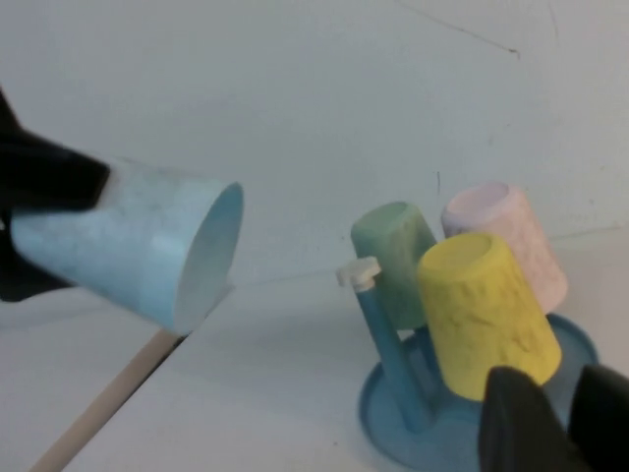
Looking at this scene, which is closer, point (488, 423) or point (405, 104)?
point (488, 423)

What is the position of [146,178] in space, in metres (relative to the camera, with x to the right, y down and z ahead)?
(-0.074, -0.032, 0.267)

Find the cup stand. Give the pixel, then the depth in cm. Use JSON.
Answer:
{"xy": [393, 423], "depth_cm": 47.2}

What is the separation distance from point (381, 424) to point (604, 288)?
0.731ft

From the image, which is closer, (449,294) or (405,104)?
(449,294)

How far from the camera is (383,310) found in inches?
16.73

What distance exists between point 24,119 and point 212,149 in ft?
1.10

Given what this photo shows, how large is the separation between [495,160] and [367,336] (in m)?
0.22

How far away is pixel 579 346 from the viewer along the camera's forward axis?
46.1 centimetres

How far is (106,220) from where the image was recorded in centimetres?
25.6

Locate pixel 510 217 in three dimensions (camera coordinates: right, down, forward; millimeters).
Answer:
(133, -21, 402)

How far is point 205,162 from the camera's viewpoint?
2.549 feet

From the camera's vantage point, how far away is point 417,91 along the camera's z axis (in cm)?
60.0

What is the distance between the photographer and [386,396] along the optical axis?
502 millimetres

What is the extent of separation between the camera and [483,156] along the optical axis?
1.987 ft

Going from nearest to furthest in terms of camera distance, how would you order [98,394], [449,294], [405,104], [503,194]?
[449,294]
[503,194]
[405,104]
[98,394]

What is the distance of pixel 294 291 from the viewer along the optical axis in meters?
0.77

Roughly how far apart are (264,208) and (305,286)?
0.11 metres
